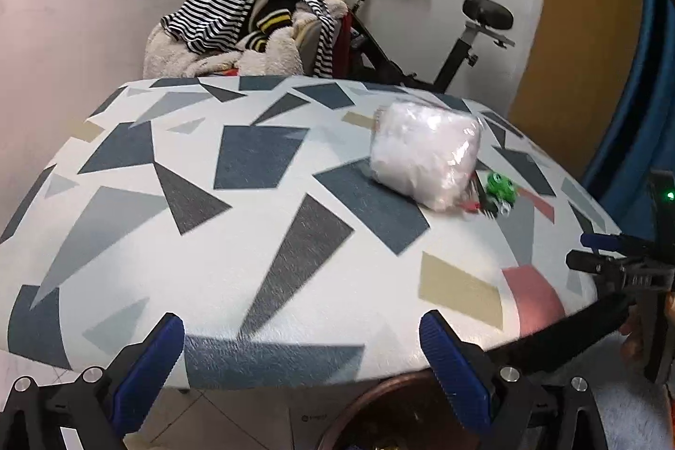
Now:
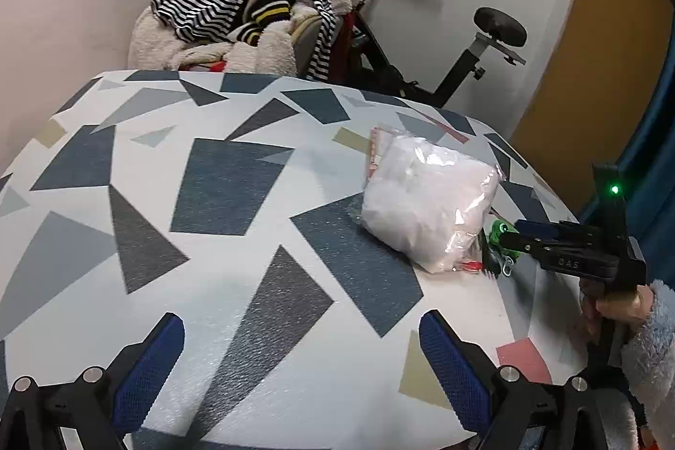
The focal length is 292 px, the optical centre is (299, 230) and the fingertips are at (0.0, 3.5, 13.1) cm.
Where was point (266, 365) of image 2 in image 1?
[302, 278]
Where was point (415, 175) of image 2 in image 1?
[410, 130]
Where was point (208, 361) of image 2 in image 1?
[253, 278]
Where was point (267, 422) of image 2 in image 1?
[306, 323]
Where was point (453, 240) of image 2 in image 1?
[448, 178]
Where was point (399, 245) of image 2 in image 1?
[404, 188]
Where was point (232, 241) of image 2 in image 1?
[266, 192]
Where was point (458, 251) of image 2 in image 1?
[455, 188]
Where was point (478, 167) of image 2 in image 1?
[462, 119]
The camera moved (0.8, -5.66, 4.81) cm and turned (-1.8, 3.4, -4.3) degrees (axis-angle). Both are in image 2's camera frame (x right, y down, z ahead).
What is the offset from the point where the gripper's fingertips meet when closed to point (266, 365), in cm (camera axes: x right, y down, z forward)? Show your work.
Same point in image 1: (302, 278)
Lens distortion: too large to triangulate
Depth: about 16.8 cm
Right of the camera: about -2.1 cm
Down from the camera: about 8.4 cm
Offset = (right, down, depth) - fingertips = (-2.1, 8.4, 16.8) - (0.0, 3.5, 13.1) = (-2.1, 4.9, 3.7) cm
Between the fingers? no
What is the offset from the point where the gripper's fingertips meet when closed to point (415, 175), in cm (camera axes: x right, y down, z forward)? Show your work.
Same point in image 1: (410, 130)
Lens distortion: too large to triangulate
Depth: about 22.0 cm
Right of the camera: about 9.4 cm
Down from the camera: about -4.4 cm
Offset = (right, down, depth) - fingertips = (9.4, -4.4, 22.0) - (0.0, 3.5, 13.1) = (9.4, -7.9, 8.9) cm
Between the fingers? no
